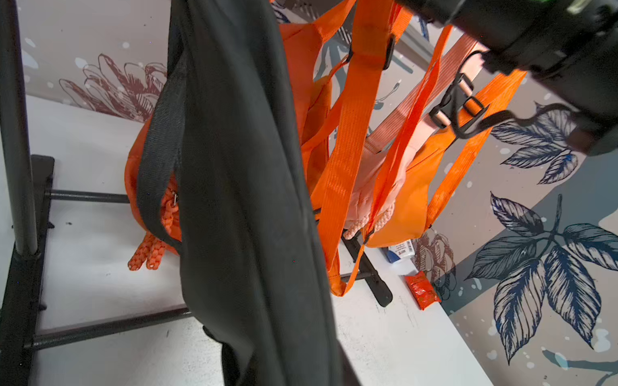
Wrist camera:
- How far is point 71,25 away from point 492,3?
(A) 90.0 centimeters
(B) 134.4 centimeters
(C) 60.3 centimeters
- C
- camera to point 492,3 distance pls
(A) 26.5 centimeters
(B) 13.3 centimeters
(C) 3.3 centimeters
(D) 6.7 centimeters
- B
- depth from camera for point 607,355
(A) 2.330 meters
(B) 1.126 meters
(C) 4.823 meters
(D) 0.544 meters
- D
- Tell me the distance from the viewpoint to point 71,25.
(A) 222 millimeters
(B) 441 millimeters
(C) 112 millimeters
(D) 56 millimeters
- B
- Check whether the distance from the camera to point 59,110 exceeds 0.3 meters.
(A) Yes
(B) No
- A
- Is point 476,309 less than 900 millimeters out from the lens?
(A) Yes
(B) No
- A
